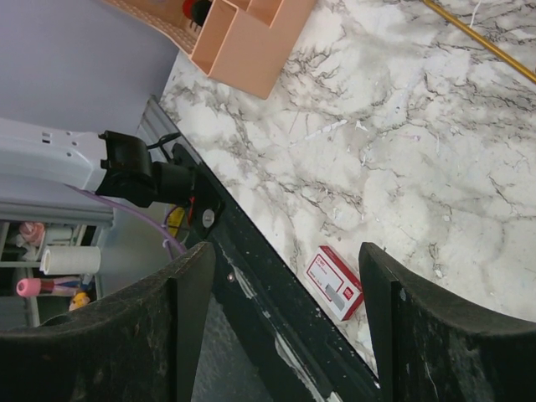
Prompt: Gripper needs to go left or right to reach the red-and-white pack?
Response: right

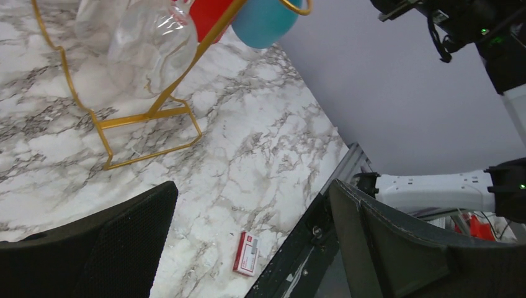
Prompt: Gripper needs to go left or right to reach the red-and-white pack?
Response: left

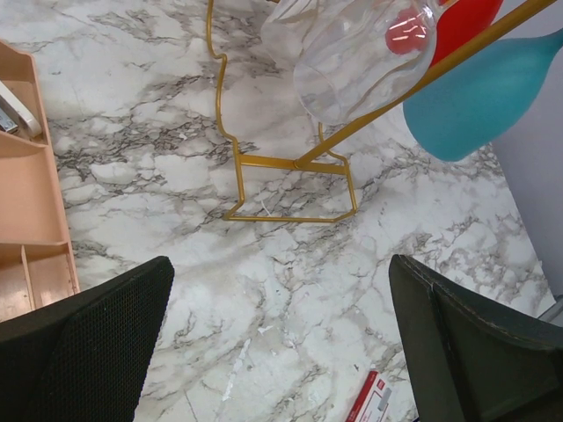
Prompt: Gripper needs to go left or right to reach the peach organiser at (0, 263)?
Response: left

